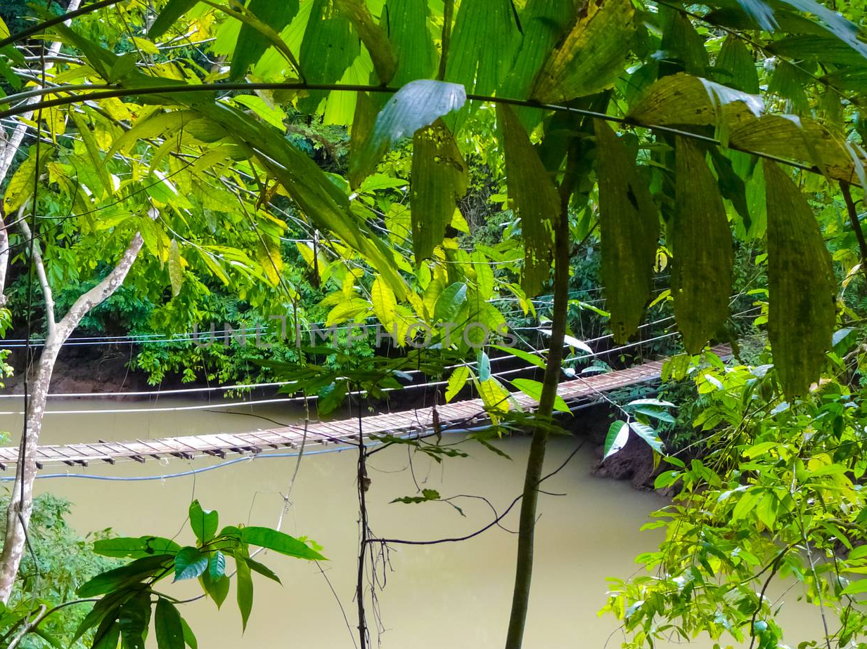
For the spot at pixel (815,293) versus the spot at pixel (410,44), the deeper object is the spot at pixel (410,44).
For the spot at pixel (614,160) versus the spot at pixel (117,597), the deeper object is the spot at pixel (117,597).
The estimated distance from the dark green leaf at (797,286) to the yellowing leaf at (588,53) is 1.4 ft.
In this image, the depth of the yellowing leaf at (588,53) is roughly 5.0 ft.
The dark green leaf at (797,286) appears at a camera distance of 4.9 ft.
